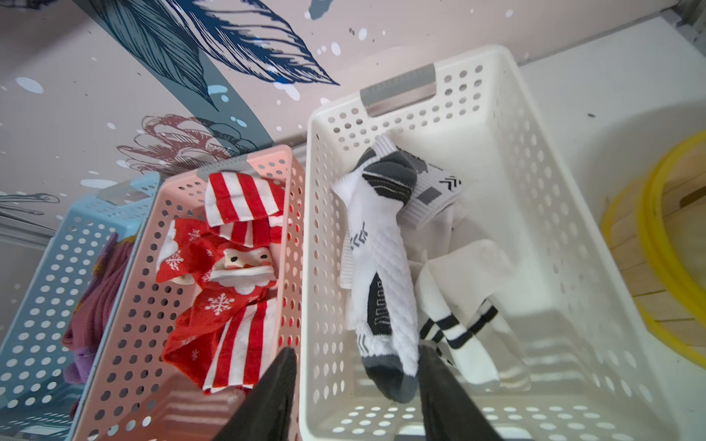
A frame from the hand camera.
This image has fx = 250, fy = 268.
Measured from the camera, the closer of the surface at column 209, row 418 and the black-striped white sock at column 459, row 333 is the black-striped white sock at column 459, row 333.
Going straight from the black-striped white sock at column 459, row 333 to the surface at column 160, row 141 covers 51.0 centimeters.
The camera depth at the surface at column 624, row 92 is 26.1 centimeters.
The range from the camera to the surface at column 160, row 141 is 41.9 centimeters.
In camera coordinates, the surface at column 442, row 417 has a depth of 6.2 centimeters.
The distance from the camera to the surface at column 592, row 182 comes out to 24.0 centimeters.
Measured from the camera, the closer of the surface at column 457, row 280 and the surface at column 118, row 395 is the surface at column 457, row 280.
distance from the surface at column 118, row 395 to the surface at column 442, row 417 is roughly 35.8 centimeters
